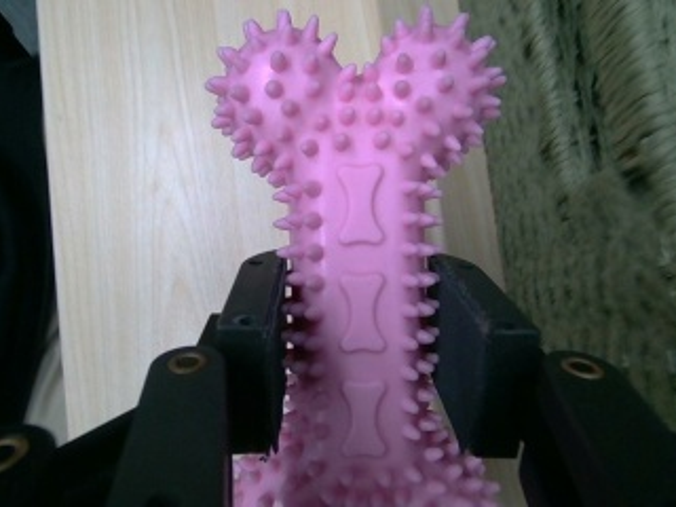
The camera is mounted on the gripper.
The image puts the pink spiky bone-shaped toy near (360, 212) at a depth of 77 millimeters.
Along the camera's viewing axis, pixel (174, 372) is 62 millimeters out.
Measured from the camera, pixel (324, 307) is 77 millimeters away.
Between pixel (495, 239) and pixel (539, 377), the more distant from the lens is pixel (495, 239).
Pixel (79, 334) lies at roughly 237 millimeters from the camera.
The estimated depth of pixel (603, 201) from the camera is 227 millimeters.
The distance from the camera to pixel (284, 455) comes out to 80 millimeters.
